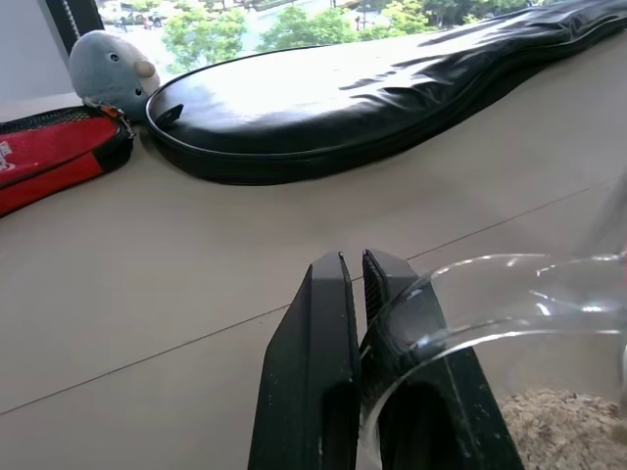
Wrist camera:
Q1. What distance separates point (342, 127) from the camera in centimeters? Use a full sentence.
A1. The z-distance from the camera to point (342, 127) is 26.0 cm.

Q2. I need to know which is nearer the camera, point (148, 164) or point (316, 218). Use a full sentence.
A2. Of the two, point (148, 164) and point (316, 218), the one nearest the camera is point (316, 218).

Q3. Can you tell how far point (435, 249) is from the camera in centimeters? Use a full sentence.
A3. Point (435, 249) has a depth from the camera of 19.8 cm.

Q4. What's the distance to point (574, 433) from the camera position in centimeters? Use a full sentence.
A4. The z-distance from the camera to point (574, 433) is 11.8 cm.

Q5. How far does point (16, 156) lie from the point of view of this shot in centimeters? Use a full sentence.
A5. From where the picture was taken, point (16, 156) is about 25.7 cm away.

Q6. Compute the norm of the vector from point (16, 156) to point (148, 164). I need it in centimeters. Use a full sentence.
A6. The estimated distance from point (148, 164) to point (16, 156) is 8.3 cm.

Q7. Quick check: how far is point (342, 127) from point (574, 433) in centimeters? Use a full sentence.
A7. The straight-line distance between point (342, 127) and point (574, 433) is 20.5 cm.

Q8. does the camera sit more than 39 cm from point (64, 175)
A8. no

